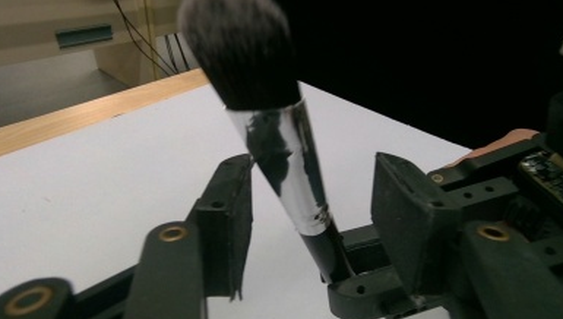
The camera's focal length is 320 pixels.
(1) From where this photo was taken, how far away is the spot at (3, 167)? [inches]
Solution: about 11.7 in
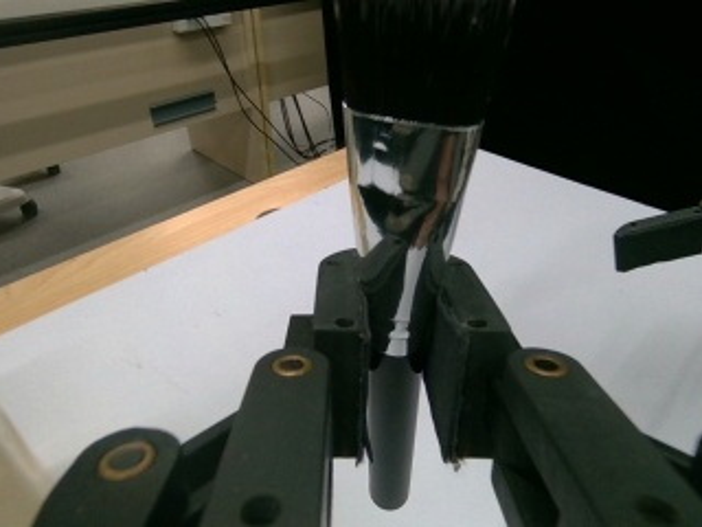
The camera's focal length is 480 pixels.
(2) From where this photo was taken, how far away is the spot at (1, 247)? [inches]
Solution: about 59.1 in
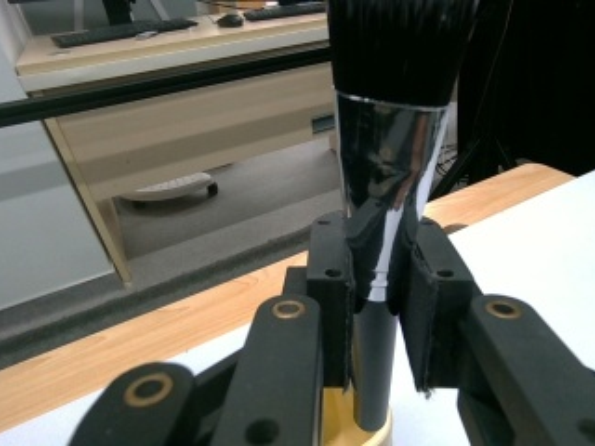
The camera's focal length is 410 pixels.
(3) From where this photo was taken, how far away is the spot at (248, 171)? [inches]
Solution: about 83.1 in
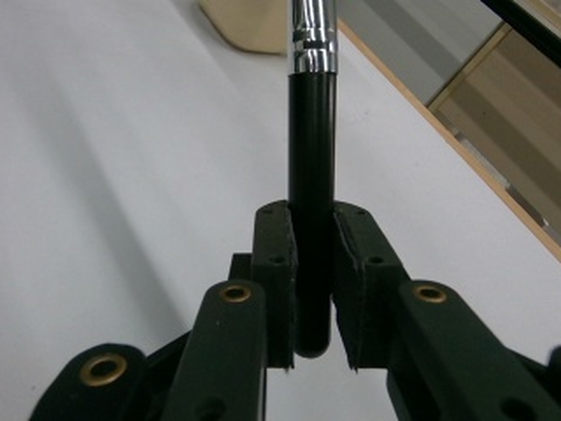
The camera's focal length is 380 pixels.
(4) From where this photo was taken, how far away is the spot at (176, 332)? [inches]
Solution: about 5.5 in
